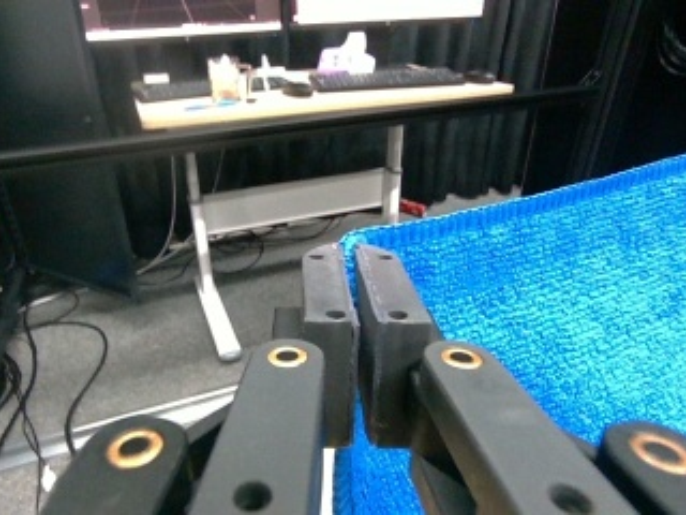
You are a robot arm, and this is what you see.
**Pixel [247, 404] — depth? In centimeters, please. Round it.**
6 centimeters.

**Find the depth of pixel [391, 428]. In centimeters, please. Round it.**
8 centimeters.

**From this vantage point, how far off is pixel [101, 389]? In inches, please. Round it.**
49 inches.

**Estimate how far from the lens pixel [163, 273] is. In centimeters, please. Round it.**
178 centimeters.

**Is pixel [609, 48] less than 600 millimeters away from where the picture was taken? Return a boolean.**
False

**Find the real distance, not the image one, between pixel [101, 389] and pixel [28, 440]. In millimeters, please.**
212 millimeters.

